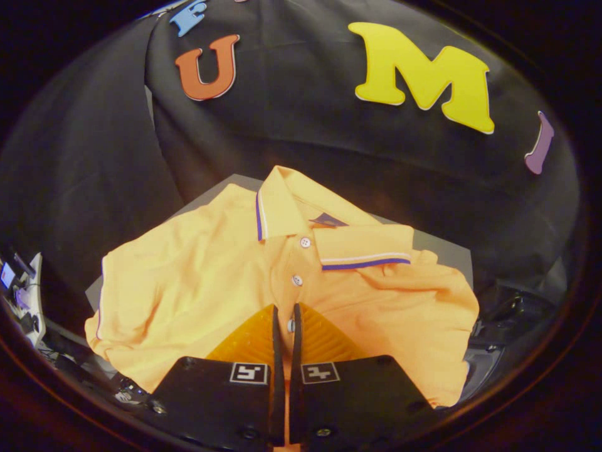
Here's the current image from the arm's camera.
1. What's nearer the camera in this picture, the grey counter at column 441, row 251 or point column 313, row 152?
the grey counter at column 441, row 251
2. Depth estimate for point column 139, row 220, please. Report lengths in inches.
27.1 inches
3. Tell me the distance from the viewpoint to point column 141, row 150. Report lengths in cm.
56.2 centimetres
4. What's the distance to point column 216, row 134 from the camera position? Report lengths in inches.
24.1 inches
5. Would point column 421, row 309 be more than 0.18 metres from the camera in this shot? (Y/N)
N
